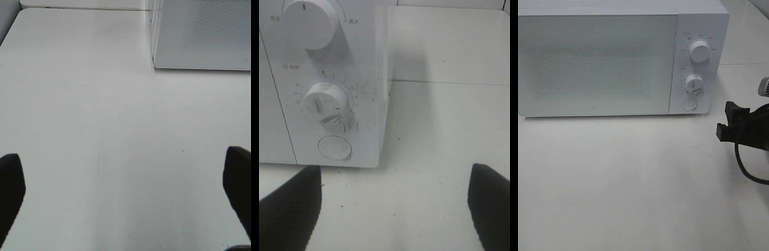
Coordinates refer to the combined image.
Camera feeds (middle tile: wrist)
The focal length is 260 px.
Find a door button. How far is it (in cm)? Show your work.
Pixel: (335, 148)
Edge pixels: (318, 144), (351, 150)
Apparent size = sqrt((351 - 318)^2 + (150 - 144)^2) = 34 px
Actual size: about 3.5 cm
Distance from the camera = focal length * actual size / apparent size = 260 * 3.5 / 34 = 26.8 cm
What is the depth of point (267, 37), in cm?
21.6
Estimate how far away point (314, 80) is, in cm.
23.5
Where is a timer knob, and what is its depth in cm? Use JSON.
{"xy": [325, 103], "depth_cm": 23.1}
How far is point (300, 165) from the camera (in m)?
0.316
